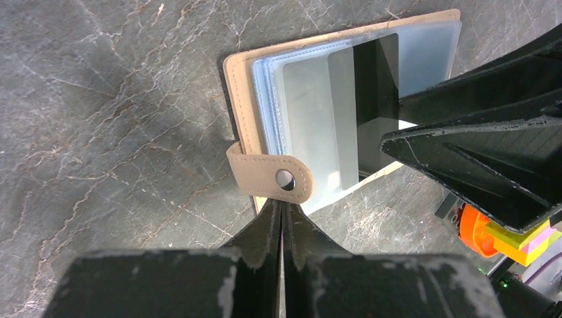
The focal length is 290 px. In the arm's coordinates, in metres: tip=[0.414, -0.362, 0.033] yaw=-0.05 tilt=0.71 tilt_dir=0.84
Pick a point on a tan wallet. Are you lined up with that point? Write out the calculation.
Tan wallet: pixel (254, 165)
Where the gripper would land if lowered vertically: (265, 181)
Error right in the picture ≈ -0.020 m
Error up in the picture ≈ 0.025 m
Picture right, in the arm's axes = (cos(yaw), sin(yaw)) = (cos(-0.05), sin(-0.05)) = (0.999, -0.050)
Picture up, in the arm's axes = (-sin(yaw), cos(yaw)) = (0.050, 0.999)
Move = error right × picture right + error up × picture up = -0.020 × (0.999, -0.050) + 0.025 × (0.050, 0.999) = (-0.019, 0.026) m
New position = tip + move = (0.414, -0.362) + (-0.019, 0.026) = (0.395, -0.336) m
Length of the move = √((-0.019)² + 0.026²) = 0.032 m
Lined up (within 0.02 m)? 0.032 ≥ 0.02, so no
